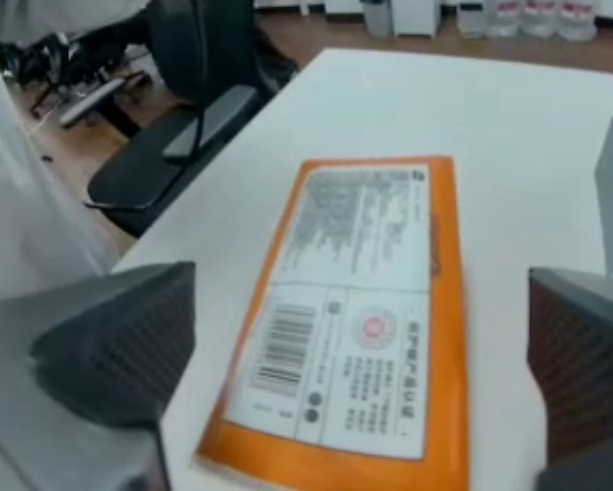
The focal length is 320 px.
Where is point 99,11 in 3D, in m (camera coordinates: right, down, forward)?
(-0.254, -0.240, 0.282)

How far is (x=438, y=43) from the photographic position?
72.88 inches

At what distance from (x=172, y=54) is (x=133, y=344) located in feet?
3.579

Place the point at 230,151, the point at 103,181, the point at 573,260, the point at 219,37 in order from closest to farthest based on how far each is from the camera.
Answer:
the point at 573,260
the point at 230,151
the point at 219,37
the point at 103,181

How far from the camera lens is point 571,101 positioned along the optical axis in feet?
0.770

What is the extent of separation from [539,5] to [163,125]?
240.6 cm

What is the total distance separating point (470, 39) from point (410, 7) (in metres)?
0.514

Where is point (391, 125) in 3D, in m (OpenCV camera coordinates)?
(0.082, -0.113, 0.291)

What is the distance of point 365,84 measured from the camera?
0.337 metres

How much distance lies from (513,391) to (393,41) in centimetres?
249.1

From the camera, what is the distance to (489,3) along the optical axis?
1.547m

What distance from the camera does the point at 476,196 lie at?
0.225 m

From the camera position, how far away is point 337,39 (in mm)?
2231

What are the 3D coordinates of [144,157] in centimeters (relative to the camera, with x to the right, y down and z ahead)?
(-51.2, -24.3, 96.3)

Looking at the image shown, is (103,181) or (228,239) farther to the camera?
(103,181)

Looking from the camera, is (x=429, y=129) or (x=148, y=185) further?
(x=148, y=185)

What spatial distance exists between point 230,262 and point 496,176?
21.7cm

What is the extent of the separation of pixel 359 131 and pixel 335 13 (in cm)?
281.6

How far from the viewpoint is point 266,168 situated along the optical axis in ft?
0.987

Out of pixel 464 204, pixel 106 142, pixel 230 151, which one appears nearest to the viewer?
pixel 464 204

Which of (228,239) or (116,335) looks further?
(228,239)

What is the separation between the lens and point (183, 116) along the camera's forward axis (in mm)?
1046

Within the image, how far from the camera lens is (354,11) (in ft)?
7.364
